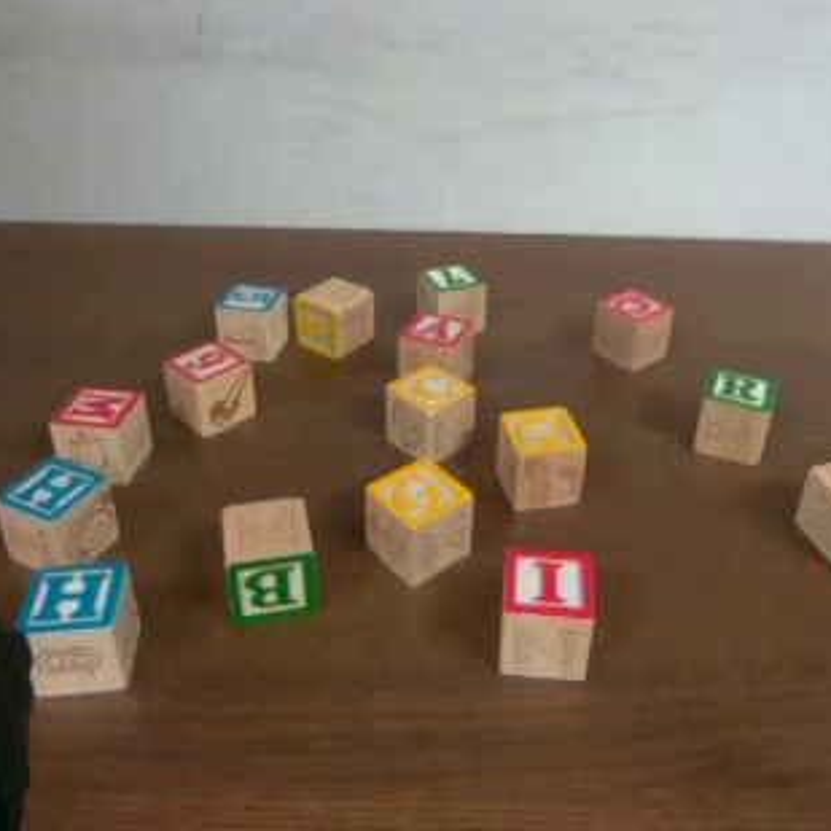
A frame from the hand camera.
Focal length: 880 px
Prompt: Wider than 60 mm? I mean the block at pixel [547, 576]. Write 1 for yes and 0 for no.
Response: 0

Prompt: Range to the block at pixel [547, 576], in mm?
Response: roughly 294 mm

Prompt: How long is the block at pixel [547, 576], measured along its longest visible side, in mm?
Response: roughly 42 mm

